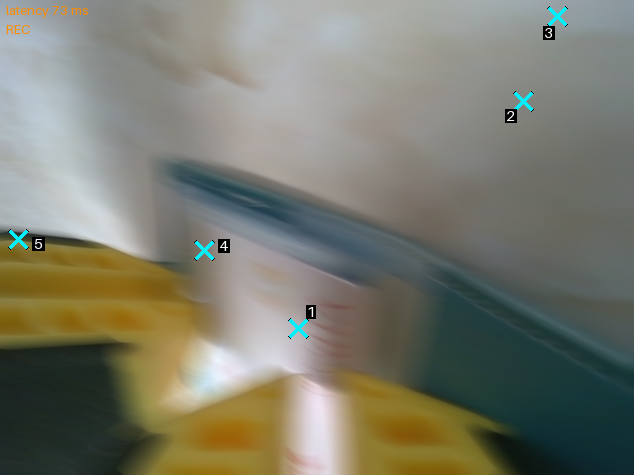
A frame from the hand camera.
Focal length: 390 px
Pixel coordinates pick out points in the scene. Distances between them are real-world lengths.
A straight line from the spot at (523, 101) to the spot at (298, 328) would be 7cm long.
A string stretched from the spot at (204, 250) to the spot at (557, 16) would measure 10cm.
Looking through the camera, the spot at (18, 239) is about 12cm away.
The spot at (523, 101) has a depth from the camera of 6cm.
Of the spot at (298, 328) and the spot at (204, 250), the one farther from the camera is the spot at (204, 250).
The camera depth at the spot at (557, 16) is 5cm.
